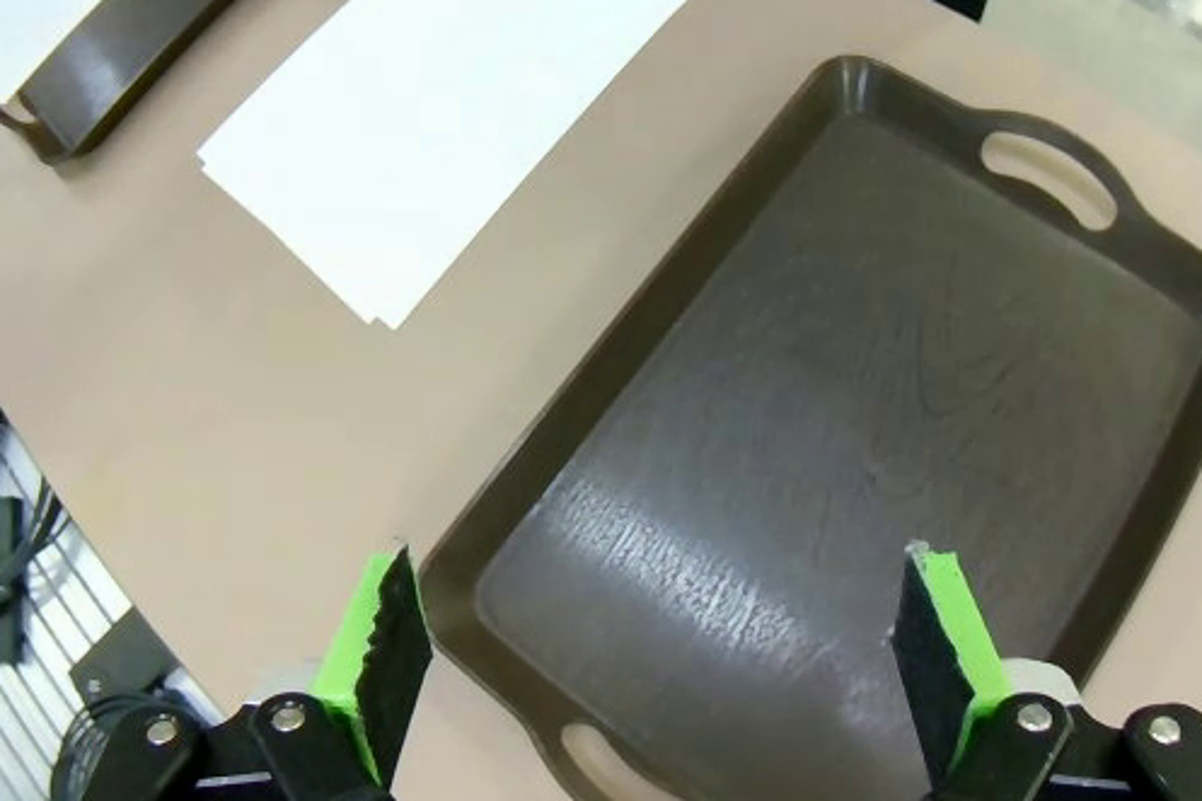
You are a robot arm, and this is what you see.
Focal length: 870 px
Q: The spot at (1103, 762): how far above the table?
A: Roughly 32.4 centimetres
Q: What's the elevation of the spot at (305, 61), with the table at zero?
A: Roughly 0.0 centimetres
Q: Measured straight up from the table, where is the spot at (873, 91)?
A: Roughly 1.9 centimetres
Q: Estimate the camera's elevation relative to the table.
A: Roughly 42.8 centimetres
